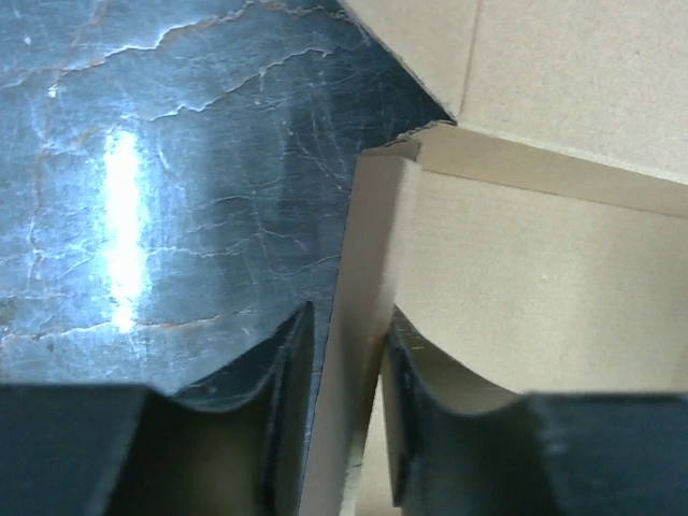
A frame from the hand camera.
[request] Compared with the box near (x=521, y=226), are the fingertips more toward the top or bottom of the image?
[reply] The fingertips are closer to the bottom edge than the box near (x=521, y=226).
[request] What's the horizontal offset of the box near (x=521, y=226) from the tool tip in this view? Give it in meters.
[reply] Compared with the fingertips, the box near (x=521, y=226) sits off to the side by 0.077m to the right.
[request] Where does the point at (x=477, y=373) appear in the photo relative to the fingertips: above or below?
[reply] The point at (x=477, y=373) appears below the fingertips in the photo.
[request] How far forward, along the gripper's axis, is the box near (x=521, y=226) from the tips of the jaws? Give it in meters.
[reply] Along the tool axis, the box near (x=521, y=226) sits beyond the tool tip by 0.047m.
